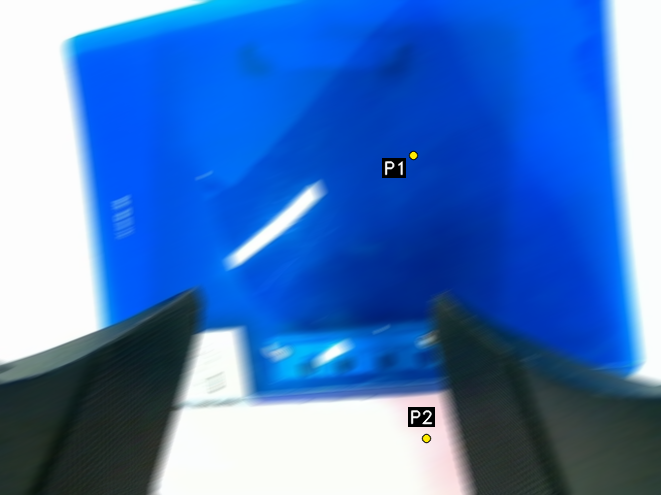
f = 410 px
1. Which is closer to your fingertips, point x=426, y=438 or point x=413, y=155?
The answer is point x=413, y=155.
